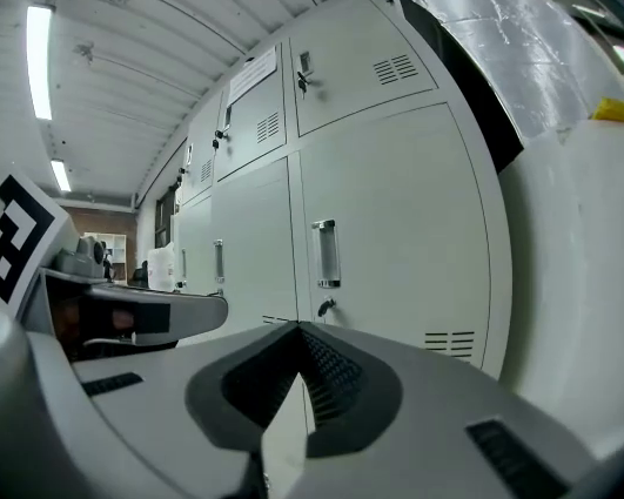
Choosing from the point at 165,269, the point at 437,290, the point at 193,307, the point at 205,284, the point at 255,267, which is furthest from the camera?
the point at 165,269

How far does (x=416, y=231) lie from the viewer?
0.223 m

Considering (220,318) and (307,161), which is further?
(307,161)

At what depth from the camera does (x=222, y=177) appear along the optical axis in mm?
451

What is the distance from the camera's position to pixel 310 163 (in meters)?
0.304

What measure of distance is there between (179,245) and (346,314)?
0.697 metres

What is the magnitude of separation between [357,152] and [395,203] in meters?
0.105

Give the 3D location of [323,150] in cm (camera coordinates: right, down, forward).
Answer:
(2.3, -17.5, 29.0)

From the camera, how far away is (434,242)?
0.212 metres

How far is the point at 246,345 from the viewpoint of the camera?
0.071 meters

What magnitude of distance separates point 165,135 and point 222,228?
2729 mm

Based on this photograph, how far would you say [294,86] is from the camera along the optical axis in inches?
12.76

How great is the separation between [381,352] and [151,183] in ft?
13.718

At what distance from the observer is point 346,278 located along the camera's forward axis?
274mm

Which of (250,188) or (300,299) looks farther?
(250,188)

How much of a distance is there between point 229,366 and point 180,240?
0.754 meters

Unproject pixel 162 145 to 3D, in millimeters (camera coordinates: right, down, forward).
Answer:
(-2260, -1588, 1918)

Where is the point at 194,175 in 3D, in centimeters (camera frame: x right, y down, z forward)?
(-44.8, -28.2, 56.4)

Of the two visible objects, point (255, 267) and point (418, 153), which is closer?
point (418, 153)

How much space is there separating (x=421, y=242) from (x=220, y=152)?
580mm

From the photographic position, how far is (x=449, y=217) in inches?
7.91

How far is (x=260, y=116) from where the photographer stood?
0.378 metres

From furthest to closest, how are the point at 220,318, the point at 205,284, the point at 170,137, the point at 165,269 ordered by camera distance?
1. the point at 170,137
2. the point at 165,269
3. the point at 205,284
4. the point at 220,318
